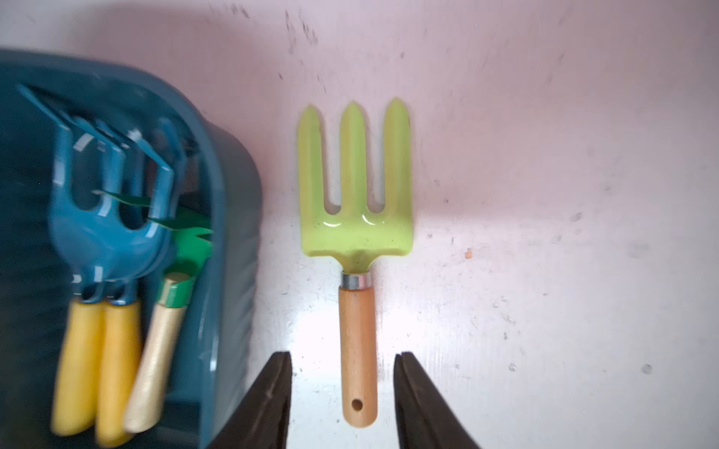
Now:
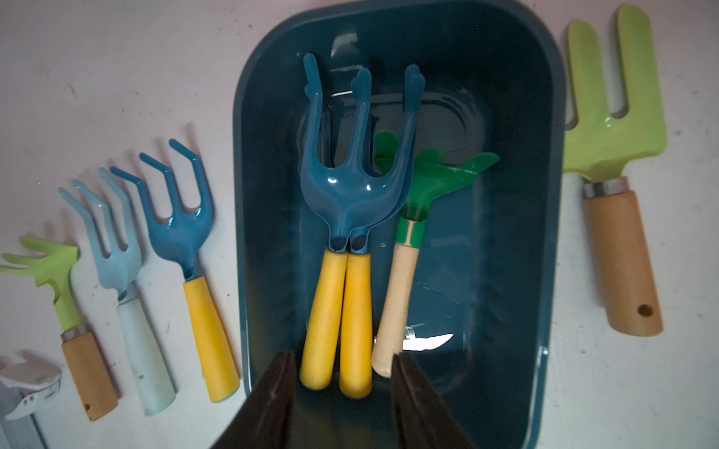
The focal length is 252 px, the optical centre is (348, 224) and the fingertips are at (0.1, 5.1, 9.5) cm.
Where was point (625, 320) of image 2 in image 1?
[346, 409]
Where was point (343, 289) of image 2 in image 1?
[100, 339]
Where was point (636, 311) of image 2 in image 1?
[351, 404]
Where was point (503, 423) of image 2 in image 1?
out of view
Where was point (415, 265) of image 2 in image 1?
[178, 324]
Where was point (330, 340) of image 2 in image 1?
[82, 389]
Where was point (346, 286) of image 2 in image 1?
[103, 336]
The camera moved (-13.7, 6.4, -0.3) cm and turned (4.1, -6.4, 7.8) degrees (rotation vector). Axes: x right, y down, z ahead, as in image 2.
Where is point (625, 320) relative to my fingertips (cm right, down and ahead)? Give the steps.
In image 1: (346, 409)
Lens distortion: small
Without the rotation = (346, 409) rotated by (-4.1, 6.4, -7.8) degrees = (403, 437)
Disparity in x = 403 - 625 = -222 px
Pixels from centre = 403 - 348 = 55 px
Depth = (focal length × move right - pixels from centre × move ahead) / disparity = (252 × (-13.7) - 55 × (-0.3)) / (-222) = (-3452.4 - (-16.5)) / (-222) = -3435.9 / (-222) = 15.5 cm
Right of the camera ≈ 17.1 cm
Down from the camera ≈ 5.6 cm
Offset = (right, down, depth) - fingertips = (17.1, 5.6, 15.5) - (0.1, 5.1, 9.5) = (17.0, 0.5, 6.0) cm
Between the fingers? no
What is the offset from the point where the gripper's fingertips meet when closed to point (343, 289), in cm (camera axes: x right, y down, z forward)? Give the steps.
In image 1: (100, 339)
Lens distortion: small
Without the rotation = (100, 339) rotated by (-4.1, 6.4, -7.8) degrees = (159, 379)
Disparity in x = 159 - 343 = -184 px
Pixels from centre = 159 - 348 = -189 px
Depth = (focal length × move right - pixels from centre × move ahead) / disparity = (252 × (-13.7) - (-189) × (-0.3)) / (-184) = (-3452.4 - 56.7) / (-184) = -3509.1 / (-184) = 19.1 cm
Right of the camera ≈ -0.4 cm
Down from the camera ≈ 4.6 cm
Offset = (right, down, depth) - fingertips = (-0.4, 4.6, 19.1) - (0.1, 5.1, 9.5) = (-0.5, -0.5, 9.6) cm
Between the fingers? no
